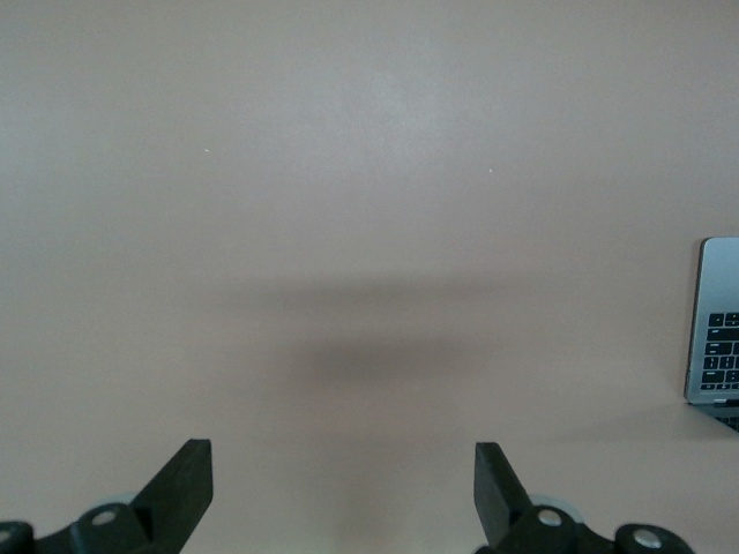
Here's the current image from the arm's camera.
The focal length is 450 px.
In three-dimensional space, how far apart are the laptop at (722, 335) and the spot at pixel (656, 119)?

0.272 m

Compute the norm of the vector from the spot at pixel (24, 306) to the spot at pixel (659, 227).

0.778 m

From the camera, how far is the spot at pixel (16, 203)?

0.529 m

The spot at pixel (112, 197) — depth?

0.525 m

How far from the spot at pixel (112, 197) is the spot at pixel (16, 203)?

0.117 m

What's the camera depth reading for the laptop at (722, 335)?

0.538 m

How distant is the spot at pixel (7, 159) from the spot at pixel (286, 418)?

0.453 m

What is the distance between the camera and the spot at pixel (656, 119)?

0.494 m

